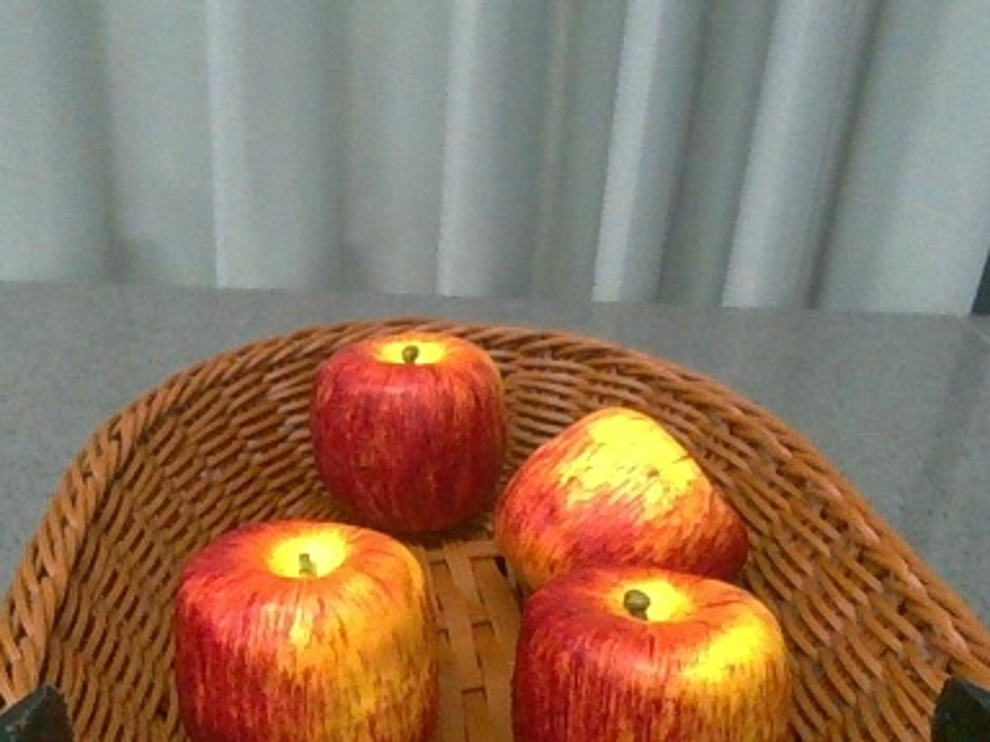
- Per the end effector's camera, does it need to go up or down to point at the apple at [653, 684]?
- Camera frame says down.
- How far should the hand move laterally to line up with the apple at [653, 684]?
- About 4.8 centimeters to the right.
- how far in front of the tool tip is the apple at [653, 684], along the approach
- 9.5 centimeters in the pointing direction.
